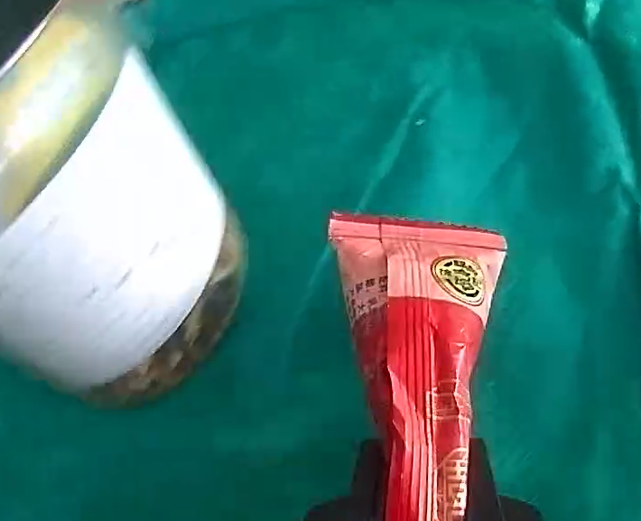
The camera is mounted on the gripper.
In this picture, how far from the camera is the spot at pixel x=376, y=401? -> approx. 105 mm
i need the depth for the spot at pixel x=120, y=176 -> approx. 117 mm
In terms of distance from the camera, by what margin does the spot at pixel x=227, y=83 exceed the spot at pixel x=373, y=495? -> approx. 142 mm
ok so the spot at pixel x=229, y=516 and the spot at pixel x=609, y=60, which one is further away from the camera in this shot -> the spot at pixel x=609, y=60
From where this photo was taken, how far away is the spot at pixel x=378, y=339? -> approx. 111 mm
Measure how far the spot at pixel x=227, y=83 and the spot at pixel x=376, y=401 are from each other. -> approx. 176 mm
Please give distance of the spot at pixel x=120, y=176 from the spot at pixel x=229, y=516. -> approx. 94 mm
